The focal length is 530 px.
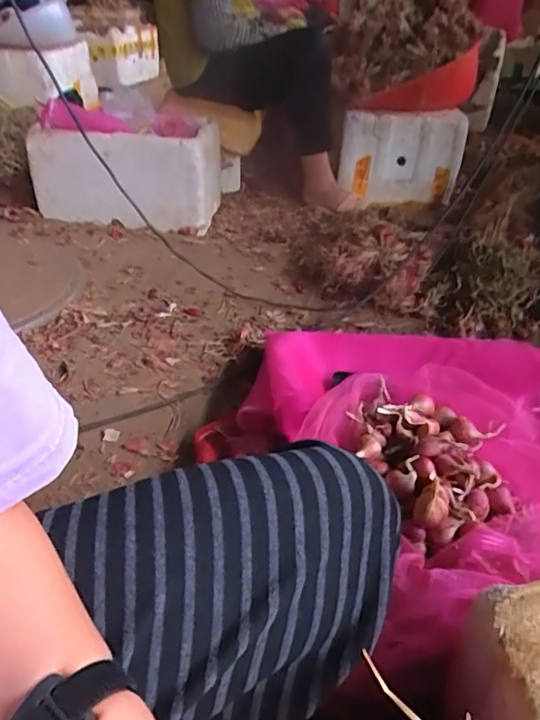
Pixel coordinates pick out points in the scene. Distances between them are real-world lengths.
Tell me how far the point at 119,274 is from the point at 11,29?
1.67 m

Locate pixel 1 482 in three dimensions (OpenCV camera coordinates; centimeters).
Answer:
(-15.3, 6.9, 30.2)

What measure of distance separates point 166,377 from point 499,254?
0.79 metres

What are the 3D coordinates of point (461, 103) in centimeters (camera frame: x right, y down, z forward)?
(63.9, -85.8, 177.2)

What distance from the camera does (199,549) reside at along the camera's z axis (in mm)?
377

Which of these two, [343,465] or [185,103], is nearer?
[343,465]

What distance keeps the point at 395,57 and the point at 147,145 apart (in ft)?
2.47

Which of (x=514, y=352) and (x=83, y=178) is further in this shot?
(x=83, y=178)

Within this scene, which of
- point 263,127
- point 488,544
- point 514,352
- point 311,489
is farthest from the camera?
point 263,127

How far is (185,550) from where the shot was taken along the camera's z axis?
0.37 m

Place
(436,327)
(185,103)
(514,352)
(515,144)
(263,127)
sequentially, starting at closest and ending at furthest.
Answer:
1. (514,352)
2. (436,327)
3. (185,103)
4. (263,127)
5. (515,144)

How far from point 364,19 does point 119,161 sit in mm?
883

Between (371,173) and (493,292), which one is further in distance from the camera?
(371,173)

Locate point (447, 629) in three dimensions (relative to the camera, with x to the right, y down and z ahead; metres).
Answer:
(0.150, 0.227, 0.448)

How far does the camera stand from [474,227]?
4.865 feet

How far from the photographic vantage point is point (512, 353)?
921 mm

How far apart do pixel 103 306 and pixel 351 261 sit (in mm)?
571

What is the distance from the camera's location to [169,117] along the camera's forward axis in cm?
156.2

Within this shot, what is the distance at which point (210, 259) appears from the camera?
142.0 centimetres

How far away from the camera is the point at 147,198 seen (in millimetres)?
1495

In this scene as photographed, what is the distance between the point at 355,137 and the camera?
1.76 metres

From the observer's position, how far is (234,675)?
36.1cm

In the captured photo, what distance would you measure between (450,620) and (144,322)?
0.88m
